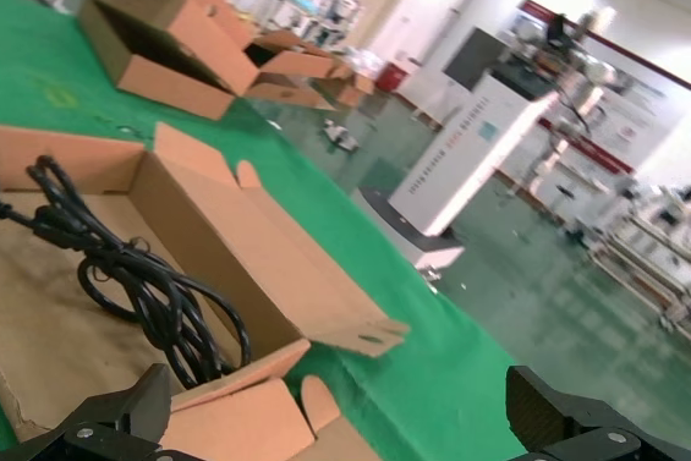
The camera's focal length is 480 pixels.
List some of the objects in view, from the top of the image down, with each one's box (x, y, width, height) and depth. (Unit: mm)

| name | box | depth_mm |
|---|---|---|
| black monitor | [444, 28, 62, 62] | 6501 |
| red bin | [375, 62, 33, 31] | 7171 |
| white robot base | [353, 187, 112, 84] | 2470 |

